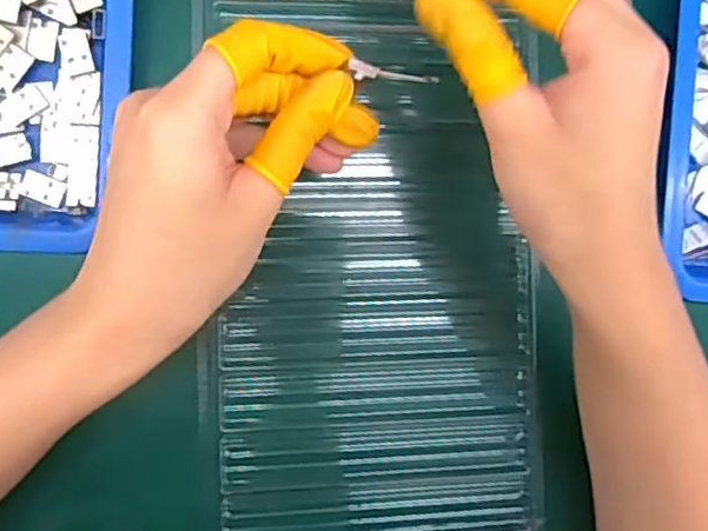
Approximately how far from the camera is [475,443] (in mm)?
353

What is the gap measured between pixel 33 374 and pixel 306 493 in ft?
0.518

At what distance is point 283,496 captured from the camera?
0.345 meters

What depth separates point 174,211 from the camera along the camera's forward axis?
222 mm

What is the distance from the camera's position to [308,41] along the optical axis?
0.238 m

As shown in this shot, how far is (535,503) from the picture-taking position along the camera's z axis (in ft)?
1.160

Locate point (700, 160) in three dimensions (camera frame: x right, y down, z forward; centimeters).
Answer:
(17.3, -5.4, 34.6)

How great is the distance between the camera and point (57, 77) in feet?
0.991

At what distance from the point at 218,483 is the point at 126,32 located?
20.6cm

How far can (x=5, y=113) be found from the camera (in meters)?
0.299

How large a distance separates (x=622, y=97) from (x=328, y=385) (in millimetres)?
202

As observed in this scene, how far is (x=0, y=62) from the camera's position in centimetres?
29.5

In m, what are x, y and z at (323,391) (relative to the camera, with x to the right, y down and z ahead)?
(-0.015, 0.061, 0.351)

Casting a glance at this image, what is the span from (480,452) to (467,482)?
0.016m

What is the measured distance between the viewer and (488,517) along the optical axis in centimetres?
35.3

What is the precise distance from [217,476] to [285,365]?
59mm

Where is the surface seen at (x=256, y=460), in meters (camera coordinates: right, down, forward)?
(-0.047, 0.092, 0.341)
